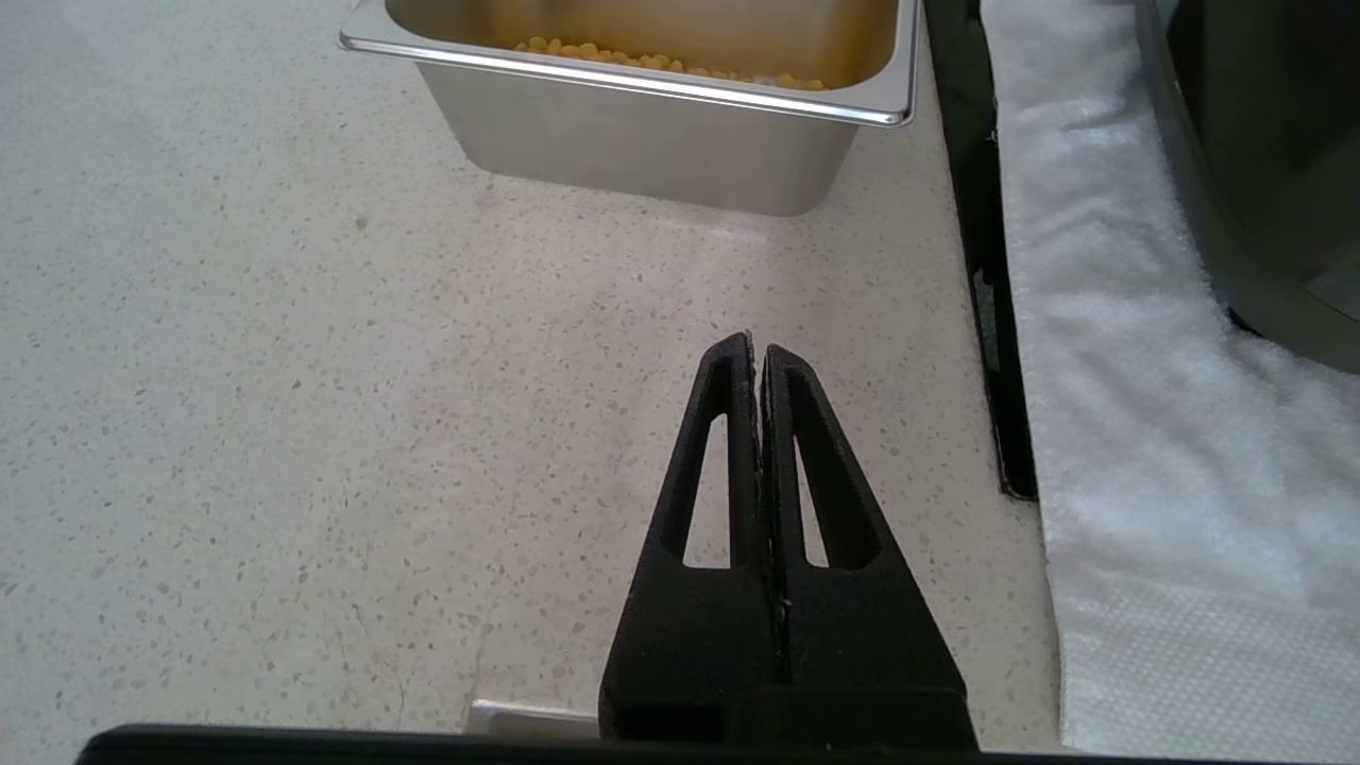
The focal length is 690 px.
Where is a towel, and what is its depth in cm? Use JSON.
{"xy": [1126, 426], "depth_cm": 27.4}
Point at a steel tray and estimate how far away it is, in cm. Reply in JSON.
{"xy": [659, 137], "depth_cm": 28.5}
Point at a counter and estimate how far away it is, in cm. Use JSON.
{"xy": [266, 373], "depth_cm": 29.4}
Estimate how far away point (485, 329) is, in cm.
29.9
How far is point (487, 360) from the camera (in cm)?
29.3
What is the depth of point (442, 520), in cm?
26.8
